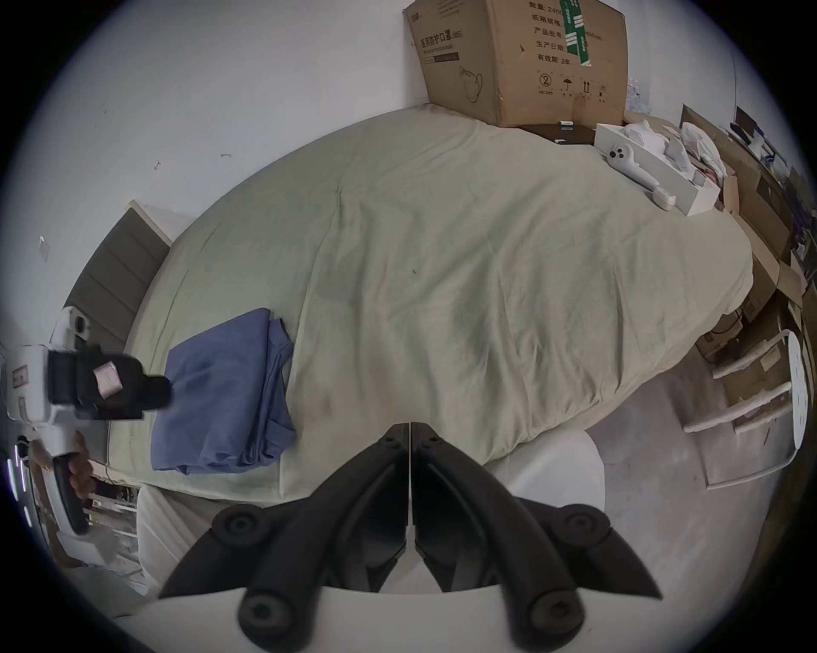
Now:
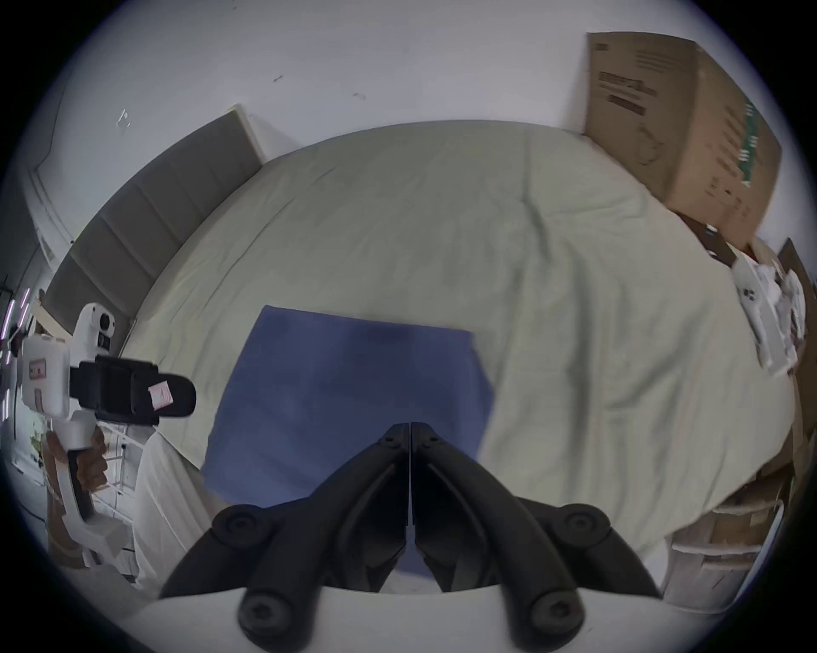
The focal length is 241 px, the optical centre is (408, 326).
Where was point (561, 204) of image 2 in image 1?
[370, 176]
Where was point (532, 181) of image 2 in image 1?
[351, 170]
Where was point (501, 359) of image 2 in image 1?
[299, 317]
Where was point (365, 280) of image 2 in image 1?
[227, 306]
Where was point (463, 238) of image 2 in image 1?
[285, 245]
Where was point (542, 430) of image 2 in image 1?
[330, 355]
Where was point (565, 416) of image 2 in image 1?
[348, 338]
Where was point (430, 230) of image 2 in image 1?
[266, 250]
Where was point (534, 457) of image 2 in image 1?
[326, 378]
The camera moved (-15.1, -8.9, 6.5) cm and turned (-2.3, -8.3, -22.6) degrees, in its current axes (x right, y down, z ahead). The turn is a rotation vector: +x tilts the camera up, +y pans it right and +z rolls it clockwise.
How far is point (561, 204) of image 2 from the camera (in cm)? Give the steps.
Same point in image 1: (370, 176)
Lens distortion: too large to triangulate
Depth by eye ≈ 31.1 cm
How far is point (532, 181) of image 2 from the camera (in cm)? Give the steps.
Same point in image 1: (351, 170)
Lens distortion: too large to triangulate
Depth by eye ≈ 36.0 cm
